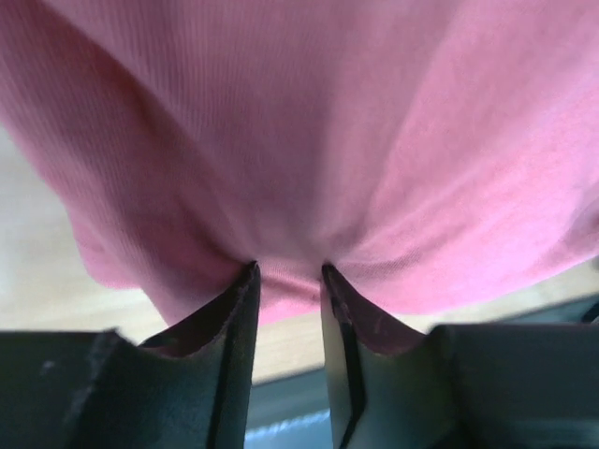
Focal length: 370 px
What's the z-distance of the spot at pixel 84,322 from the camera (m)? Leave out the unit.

0.160

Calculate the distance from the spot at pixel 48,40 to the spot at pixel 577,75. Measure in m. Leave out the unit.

0.154

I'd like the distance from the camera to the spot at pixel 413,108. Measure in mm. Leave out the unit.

118

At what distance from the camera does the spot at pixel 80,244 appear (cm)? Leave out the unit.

12.3

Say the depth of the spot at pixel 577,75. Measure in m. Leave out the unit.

0.122

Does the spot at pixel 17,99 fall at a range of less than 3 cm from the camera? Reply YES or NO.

NO

